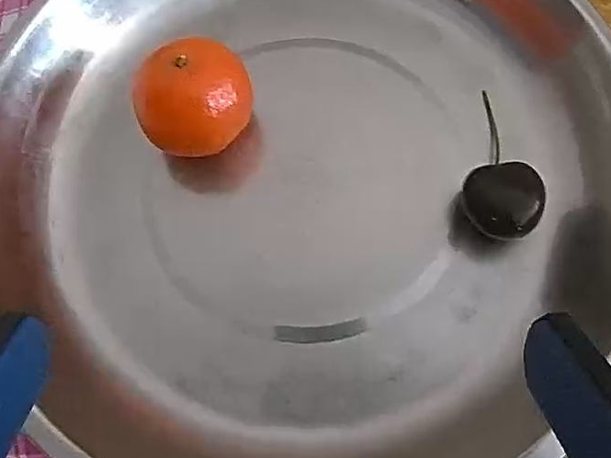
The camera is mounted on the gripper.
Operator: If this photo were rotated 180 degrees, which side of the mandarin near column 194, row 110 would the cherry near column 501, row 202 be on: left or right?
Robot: Left.
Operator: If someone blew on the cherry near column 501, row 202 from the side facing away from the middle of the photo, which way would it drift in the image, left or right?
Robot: Left.
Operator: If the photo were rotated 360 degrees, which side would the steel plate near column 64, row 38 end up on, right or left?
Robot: Left.
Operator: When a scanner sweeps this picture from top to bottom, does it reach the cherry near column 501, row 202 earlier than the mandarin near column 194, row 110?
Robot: No.
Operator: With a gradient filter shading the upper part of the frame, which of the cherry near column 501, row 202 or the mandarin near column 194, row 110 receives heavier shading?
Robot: The mandarin.
